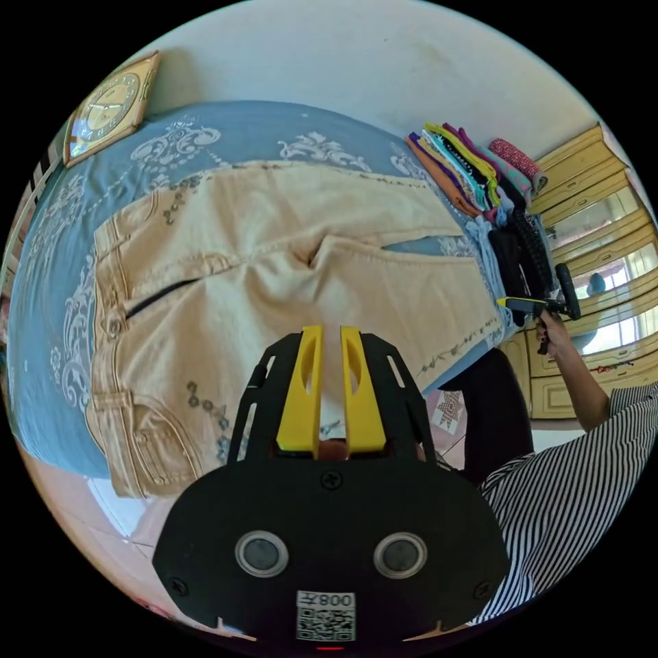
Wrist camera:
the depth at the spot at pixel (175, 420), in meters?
around 0.180 m

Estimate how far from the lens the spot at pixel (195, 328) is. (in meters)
around 0.227 m

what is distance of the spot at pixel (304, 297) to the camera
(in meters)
around 0.294 m

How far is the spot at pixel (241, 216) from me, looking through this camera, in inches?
around 11.3 in

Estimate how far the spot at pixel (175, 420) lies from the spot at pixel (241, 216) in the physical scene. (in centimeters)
around 34.0 cm

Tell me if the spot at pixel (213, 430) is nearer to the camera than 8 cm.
nope

